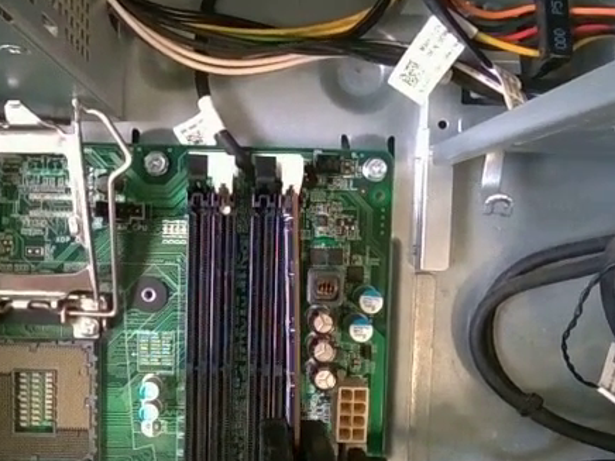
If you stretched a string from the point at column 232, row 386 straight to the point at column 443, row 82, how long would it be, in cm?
Just about 12.0 cm.

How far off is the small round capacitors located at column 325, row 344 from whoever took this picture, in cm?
Approximately 17.6 cm.

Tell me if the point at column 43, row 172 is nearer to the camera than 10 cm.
No.

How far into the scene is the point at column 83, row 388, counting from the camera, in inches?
6.9 in.

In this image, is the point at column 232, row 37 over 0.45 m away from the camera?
No.

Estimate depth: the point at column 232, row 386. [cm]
Looks like 17.7 cm.

